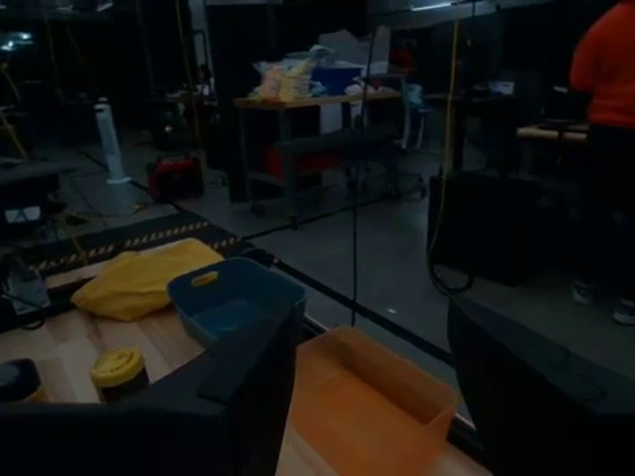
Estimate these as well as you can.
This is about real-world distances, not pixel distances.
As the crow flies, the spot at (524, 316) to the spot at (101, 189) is 4.19 meters.
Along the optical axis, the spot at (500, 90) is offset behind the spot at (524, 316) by 0.76 meters.
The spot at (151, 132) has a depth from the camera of 5.28 meters.
